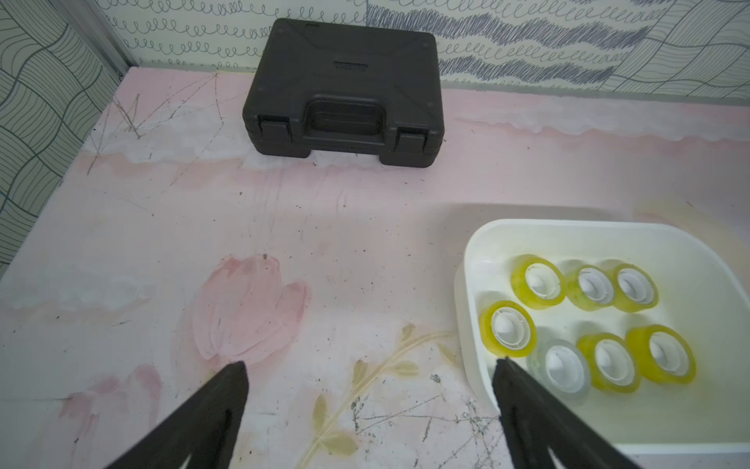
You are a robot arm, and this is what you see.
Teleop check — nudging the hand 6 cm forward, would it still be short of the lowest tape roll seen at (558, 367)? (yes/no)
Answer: yes
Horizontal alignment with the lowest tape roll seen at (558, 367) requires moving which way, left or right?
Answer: right
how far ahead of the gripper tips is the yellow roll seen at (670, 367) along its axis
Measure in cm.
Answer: 10.6 cm
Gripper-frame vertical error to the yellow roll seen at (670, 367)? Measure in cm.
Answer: 13.8 cm down
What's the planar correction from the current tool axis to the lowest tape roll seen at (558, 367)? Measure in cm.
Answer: 17.6 cm to the right, then 13.2 cm down
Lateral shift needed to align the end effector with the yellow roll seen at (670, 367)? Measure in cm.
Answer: 28.8 cm to the right
